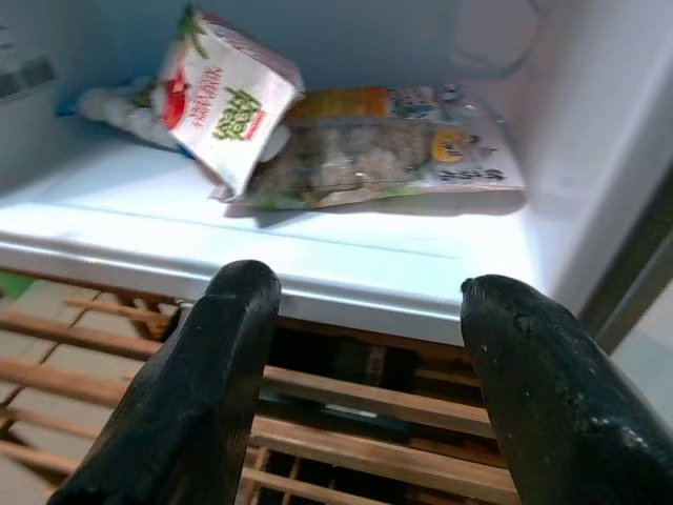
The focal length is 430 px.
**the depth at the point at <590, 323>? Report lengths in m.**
0.179 metres

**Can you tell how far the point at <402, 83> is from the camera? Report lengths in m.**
0.326 metres

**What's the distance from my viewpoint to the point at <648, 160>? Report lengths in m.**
0.137 metres

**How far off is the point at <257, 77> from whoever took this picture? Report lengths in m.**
0.231 metres

